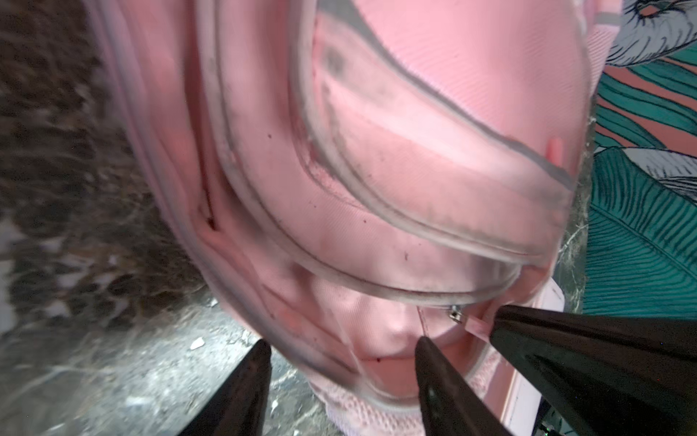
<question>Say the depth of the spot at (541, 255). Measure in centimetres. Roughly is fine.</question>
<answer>15</answer>
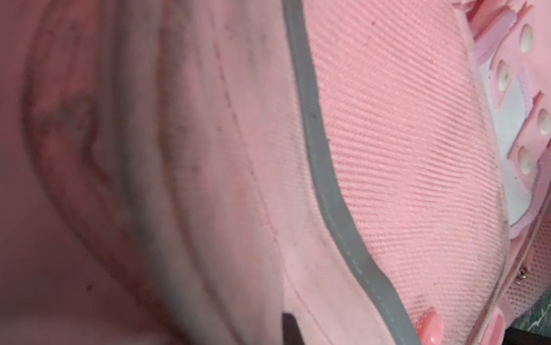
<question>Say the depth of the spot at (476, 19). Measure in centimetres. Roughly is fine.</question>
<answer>15</answer>
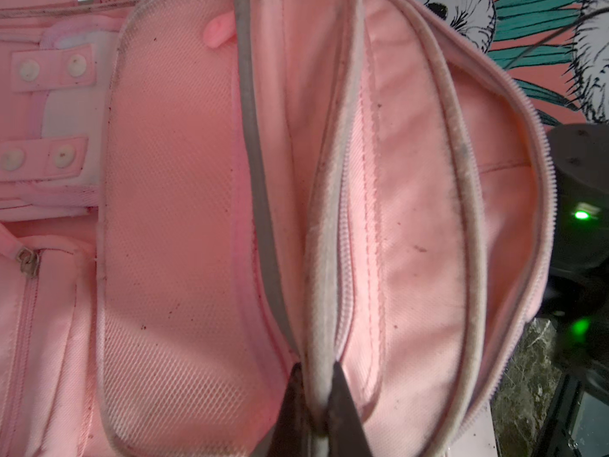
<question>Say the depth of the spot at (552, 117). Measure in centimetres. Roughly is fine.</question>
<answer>44</answer>
